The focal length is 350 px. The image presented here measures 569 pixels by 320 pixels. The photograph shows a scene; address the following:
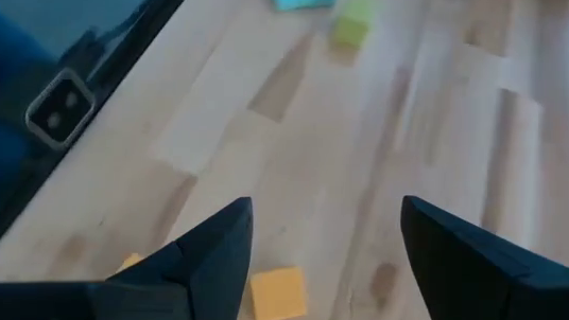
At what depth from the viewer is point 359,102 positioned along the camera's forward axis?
0.992 ft

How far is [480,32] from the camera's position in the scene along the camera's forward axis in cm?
35.6

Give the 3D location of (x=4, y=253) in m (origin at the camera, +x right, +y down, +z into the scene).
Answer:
(-0.180, 0.060, 0.227)

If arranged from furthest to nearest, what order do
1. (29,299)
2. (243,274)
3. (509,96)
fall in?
(509,96), (243,274), (29,299)

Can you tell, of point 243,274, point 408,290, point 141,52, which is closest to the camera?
point 243,274

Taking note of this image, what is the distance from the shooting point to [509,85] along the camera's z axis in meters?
0.332

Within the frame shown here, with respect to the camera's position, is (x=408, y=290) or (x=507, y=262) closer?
(x=507, y=262)

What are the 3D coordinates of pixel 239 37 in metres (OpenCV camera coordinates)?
(-0.041, -0.112, 0.313)

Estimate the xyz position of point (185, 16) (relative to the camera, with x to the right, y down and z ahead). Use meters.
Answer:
(-0.091, -0.132, 0.314)

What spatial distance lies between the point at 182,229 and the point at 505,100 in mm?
318

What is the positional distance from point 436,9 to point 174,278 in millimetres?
399

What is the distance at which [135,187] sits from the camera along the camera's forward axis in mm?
252

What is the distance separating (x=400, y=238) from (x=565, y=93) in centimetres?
25.0

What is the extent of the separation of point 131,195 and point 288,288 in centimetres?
13.0

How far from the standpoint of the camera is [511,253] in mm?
66

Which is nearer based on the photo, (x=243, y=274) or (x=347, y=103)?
(x=243, y=274)

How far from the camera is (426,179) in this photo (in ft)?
0.924

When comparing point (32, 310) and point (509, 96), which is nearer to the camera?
point (32, 310)

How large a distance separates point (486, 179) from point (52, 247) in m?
0.335

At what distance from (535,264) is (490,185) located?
26.0cm

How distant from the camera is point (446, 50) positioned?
0.339m

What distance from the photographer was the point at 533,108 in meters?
0.325

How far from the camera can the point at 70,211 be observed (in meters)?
0.241
